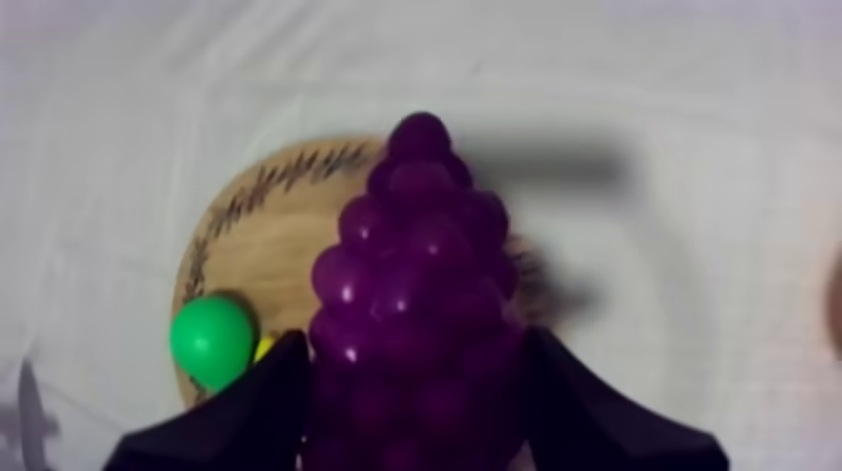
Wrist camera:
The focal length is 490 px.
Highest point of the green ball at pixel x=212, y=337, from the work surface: 5.8 cm
